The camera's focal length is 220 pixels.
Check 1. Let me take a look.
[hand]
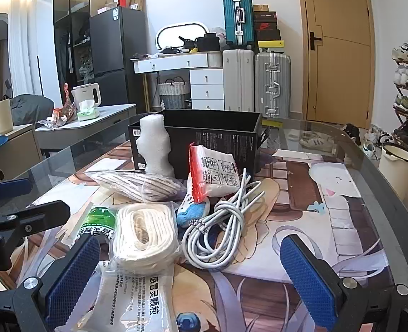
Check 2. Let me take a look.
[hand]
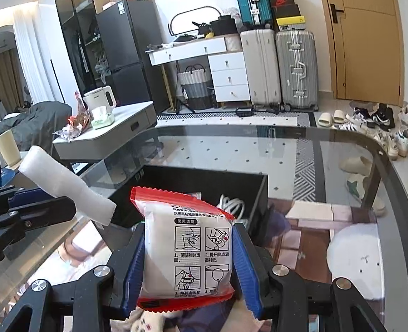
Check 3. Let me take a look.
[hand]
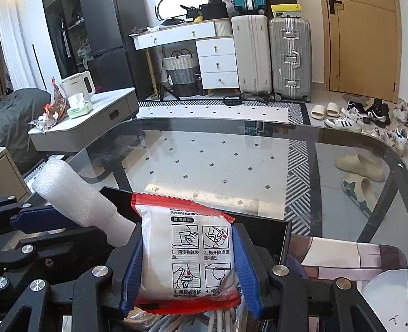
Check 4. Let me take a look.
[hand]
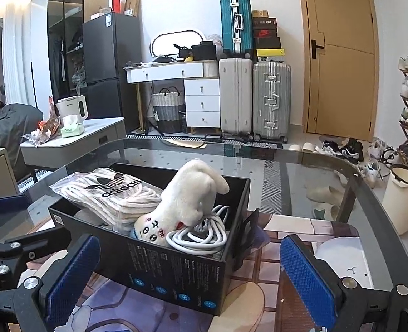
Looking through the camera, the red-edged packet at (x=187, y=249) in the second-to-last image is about 0.101m away.
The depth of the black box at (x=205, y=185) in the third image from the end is 0.285m.
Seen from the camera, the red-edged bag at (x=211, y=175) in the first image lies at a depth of 0.208m.
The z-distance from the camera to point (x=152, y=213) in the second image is 0.105m.
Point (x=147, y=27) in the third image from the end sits 2.122m from the camera.
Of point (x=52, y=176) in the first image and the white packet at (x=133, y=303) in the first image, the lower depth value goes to the white packet at (x=133, y=303) in the first image.
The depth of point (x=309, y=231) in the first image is 0.201m.
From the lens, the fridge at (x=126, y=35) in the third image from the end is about 2.003m away.
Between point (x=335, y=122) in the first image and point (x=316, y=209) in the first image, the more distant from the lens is point (x=335, y=122) in the first image.
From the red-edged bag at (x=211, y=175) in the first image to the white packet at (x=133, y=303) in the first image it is 0.133m.
